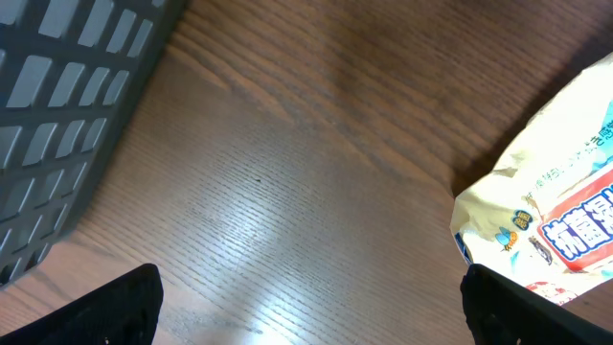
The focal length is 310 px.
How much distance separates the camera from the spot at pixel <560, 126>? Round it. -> About 21cm from the camera.
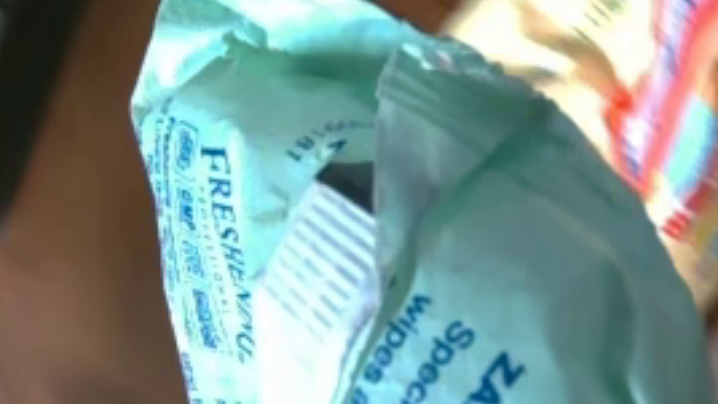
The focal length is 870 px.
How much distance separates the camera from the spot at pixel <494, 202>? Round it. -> About 8cm from the camera.
